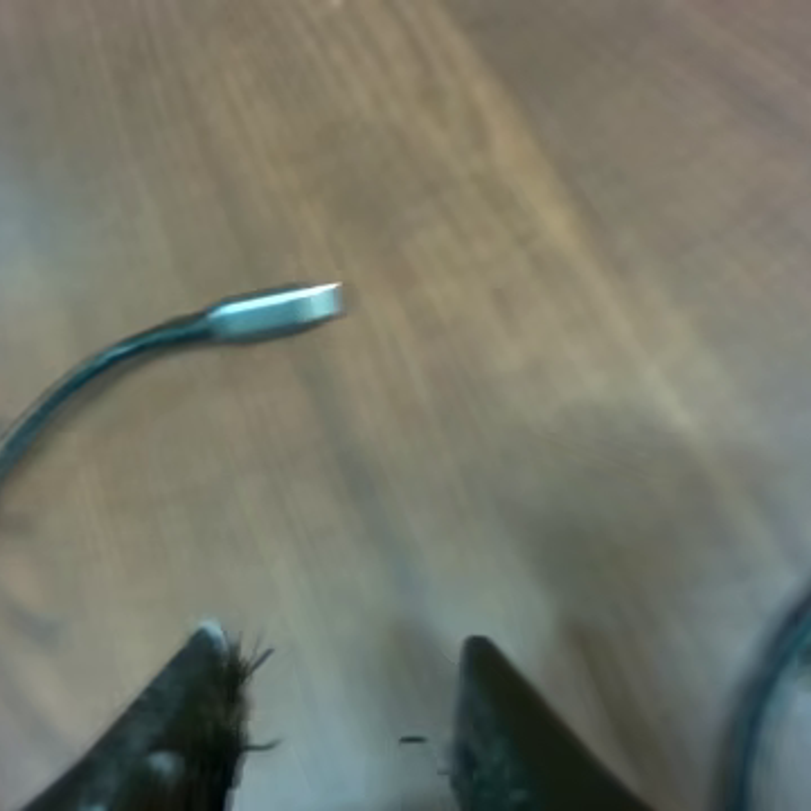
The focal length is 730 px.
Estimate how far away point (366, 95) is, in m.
0.19
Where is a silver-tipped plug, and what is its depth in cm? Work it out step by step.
Location: (271, 314)
Edge pixels: (209, 326), (340, 300)
Size in the image = sqrt((340 - 209)**2 + (326 - 300)**2) = 134 px
Real size ~ 3.5 cm
Distance from the camera = focal length * real size / size in the image = 730 * 3.5 / 134 = 19.1 cm
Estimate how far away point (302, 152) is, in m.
0.20
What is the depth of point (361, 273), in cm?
17.9
